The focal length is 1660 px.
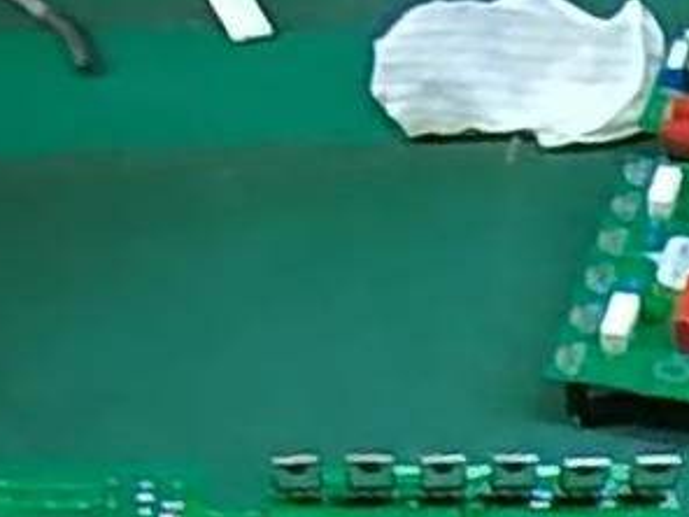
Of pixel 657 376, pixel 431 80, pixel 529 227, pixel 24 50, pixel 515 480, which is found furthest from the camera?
pixel 24 50

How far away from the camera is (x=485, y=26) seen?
763 mm

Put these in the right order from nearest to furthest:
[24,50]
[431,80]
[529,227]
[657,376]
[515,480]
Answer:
[515,480] → [657,376] → [529,227] → [431,80] → [24,50]

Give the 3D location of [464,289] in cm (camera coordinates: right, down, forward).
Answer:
(4.8, 1.3, 66.4)

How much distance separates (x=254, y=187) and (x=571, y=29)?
0.532 ft

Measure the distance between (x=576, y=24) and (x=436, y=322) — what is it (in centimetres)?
18.0

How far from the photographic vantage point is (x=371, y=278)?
0.691 metres

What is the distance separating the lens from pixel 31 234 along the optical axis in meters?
0.737

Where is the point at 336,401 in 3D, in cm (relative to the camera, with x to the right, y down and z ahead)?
(-0.3, 5.5, 64.1)

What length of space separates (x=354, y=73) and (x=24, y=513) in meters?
0.312

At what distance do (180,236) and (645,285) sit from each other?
0.688 feet

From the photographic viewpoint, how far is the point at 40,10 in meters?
0.837

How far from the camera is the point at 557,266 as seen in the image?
65.2cm

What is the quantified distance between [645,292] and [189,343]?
0.191 meters

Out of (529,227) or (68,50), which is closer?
(529,227)

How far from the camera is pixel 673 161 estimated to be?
685mm

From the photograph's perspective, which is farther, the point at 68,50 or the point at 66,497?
the point at 68,50

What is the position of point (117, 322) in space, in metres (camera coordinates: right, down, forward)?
(-0.093, 0.026, 0.705)

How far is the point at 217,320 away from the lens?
2.295 ft

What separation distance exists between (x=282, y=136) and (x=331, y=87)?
0.032m

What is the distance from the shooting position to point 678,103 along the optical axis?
27.34 inches

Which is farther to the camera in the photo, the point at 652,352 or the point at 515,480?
the point at 652,352

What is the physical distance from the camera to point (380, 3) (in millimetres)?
812
